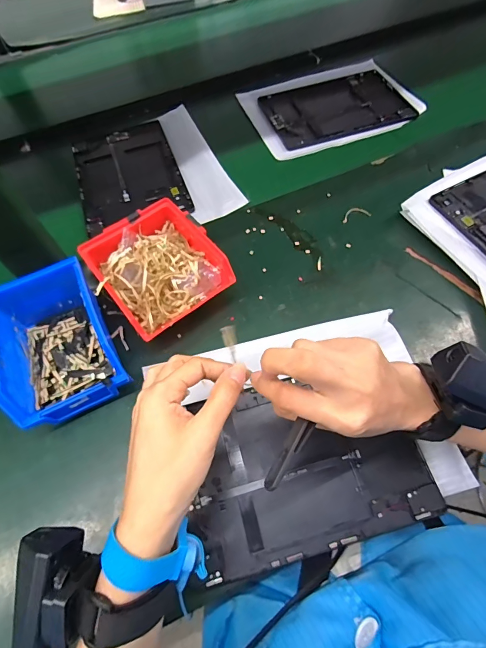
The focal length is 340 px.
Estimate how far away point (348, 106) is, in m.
0.599
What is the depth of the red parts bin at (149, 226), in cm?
40.0
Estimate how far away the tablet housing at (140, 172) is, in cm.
54.5
